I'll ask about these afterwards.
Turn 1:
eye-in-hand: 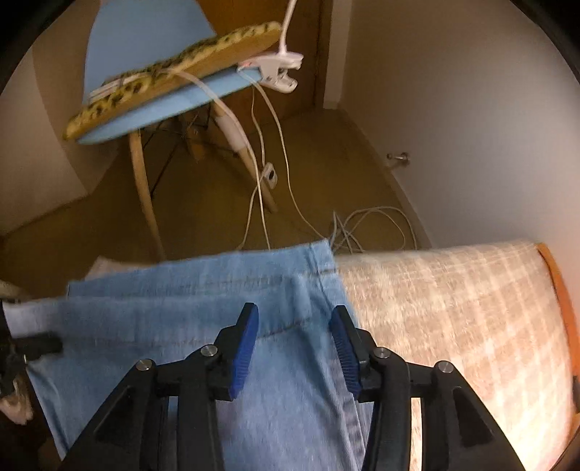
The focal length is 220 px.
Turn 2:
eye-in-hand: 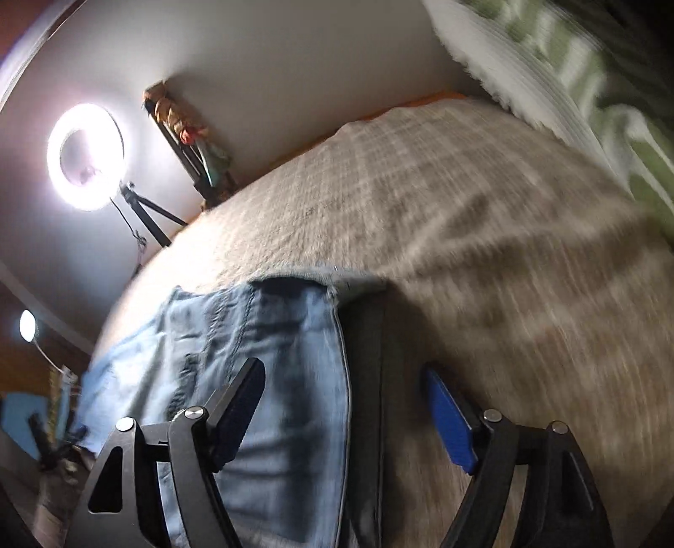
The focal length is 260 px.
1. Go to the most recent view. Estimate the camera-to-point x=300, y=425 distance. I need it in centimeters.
12.2
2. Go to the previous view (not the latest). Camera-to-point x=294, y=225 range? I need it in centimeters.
65.2
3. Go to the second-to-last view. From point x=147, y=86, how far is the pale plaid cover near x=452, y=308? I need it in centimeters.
41.2
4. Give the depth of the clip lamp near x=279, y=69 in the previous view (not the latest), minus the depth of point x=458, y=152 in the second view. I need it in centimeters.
8.3
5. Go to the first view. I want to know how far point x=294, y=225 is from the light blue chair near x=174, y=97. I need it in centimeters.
47.7
